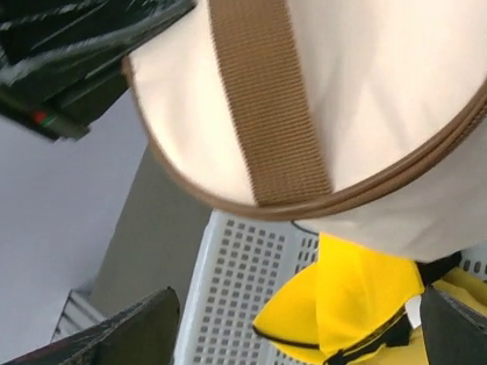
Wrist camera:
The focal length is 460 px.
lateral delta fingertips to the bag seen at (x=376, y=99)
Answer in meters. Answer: 0.025 meters to the right.
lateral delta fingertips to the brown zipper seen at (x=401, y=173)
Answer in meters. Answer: 0.031 meters to the right.
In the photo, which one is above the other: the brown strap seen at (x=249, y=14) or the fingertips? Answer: The brown strap seen at (x=249, y=14).
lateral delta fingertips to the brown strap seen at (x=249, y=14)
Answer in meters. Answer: 0.017 meters to the left.
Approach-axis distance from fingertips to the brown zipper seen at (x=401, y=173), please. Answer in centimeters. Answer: 2.2 centimeters.
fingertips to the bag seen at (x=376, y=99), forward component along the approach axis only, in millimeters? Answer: 46 millimeters.
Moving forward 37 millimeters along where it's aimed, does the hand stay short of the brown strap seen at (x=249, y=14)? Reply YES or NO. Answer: YES.
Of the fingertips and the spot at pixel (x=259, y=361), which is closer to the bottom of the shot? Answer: The spot at pixel (x=259, y=361).
